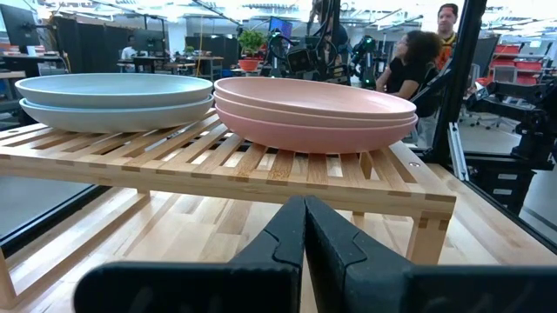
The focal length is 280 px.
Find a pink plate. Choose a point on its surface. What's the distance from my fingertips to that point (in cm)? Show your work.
Where the fingertips would meet: at (306, 208), depth ≈ 11.0 cm
Pink plate: at (289, 137), depth ≈ 21.9 cm
Ahead = object depth - fingertip depth = 21.9 - 11.0 = 10.9 cm
Right of the fingertips ≈ -0.3 cm
Down from the fingertips ≈ -3.6 cm
Distance = √(ahead² + right² + down²) = √(10.9² + (-0.3)² + (-3.6)²) = 11.5 cm
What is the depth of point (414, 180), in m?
0.21
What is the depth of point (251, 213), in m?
0.48
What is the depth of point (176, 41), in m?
4.35
